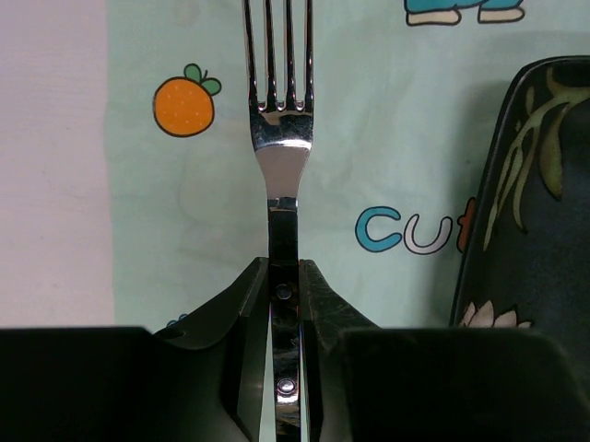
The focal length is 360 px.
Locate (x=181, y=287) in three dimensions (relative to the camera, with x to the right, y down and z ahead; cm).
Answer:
(-6.9, 3.6, 21.3)

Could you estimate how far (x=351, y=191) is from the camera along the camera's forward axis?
185 mm

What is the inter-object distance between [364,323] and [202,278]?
14.7 cm

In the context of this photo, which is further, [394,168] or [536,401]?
[394,168]

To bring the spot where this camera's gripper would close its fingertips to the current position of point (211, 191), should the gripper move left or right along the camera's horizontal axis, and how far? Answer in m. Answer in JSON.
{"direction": "left", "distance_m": 0.042}

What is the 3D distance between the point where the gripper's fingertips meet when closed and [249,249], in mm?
56

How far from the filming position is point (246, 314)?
8.6 cm

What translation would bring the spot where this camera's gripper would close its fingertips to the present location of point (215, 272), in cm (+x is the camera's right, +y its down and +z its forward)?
(-4.1, 1.0, 5.8)

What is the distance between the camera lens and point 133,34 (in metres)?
0.192

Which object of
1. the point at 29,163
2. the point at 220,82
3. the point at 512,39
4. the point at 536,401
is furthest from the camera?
the point at 29,163

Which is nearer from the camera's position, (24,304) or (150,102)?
(150,102)

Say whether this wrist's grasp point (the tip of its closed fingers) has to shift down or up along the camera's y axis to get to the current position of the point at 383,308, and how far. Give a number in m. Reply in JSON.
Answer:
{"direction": "down", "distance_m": 0.028}

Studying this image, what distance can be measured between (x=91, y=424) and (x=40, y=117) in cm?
24.0

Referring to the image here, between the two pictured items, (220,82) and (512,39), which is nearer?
(512,39)

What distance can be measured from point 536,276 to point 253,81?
15.6cm

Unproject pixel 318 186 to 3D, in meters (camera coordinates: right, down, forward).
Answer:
(0.011, -0.021, 0.188)

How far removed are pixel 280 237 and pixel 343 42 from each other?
104 mm

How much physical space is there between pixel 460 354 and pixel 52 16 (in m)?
0.258

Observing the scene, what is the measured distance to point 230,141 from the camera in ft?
0.630

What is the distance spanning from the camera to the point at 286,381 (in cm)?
13.0

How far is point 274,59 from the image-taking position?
5.19 inches

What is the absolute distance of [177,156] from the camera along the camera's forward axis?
19.9cm

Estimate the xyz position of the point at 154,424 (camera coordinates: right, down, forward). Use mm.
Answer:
(-16, 22, 40)

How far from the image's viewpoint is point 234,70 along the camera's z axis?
18.5 centimetres

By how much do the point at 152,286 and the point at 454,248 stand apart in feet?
0.565

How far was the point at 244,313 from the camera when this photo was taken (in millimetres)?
87

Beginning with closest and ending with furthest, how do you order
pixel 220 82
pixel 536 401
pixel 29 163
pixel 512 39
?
pixel 536 401
pixel 512 39
pixel 220 82
pixel 29 163
